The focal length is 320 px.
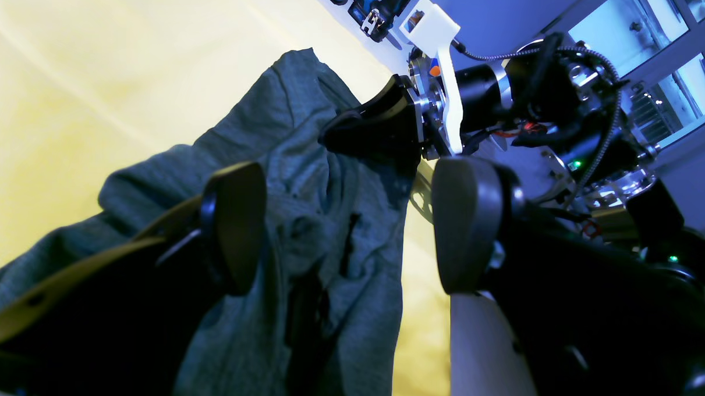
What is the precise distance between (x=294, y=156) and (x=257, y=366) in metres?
0.167

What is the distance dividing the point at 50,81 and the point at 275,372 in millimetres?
207

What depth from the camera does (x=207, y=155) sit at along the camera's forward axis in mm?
222

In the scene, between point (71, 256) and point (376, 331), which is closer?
point (71, 256)

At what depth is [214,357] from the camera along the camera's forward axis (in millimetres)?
153

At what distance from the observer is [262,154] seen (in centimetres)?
25.5

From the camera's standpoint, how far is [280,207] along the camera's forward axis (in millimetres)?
232

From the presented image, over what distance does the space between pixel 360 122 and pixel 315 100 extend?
0.237ft

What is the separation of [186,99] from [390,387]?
0.813 ft

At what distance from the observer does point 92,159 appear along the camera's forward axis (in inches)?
6.86

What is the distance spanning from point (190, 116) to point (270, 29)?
0.192 meters

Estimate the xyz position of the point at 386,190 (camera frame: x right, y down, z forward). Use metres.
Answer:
(0.034, -0.007, 0.309)

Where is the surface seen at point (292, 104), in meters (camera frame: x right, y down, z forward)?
(-0.059, -0.091, 0.313)

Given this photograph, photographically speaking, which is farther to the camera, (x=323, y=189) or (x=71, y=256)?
(x=323, y=189)

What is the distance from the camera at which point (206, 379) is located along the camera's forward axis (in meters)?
0.147

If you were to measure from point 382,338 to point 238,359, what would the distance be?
3.66 inches

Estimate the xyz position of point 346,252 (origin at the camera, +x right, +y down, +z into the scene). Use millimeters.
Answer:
(-5, 41, 238)

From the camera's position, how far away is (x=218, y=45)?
0.972ft

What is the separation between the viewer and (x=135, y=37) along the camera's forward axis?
23.9cm

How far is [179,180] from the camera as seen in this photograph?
7.52 inches

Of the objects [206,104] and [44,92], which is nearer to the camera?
[44,92]
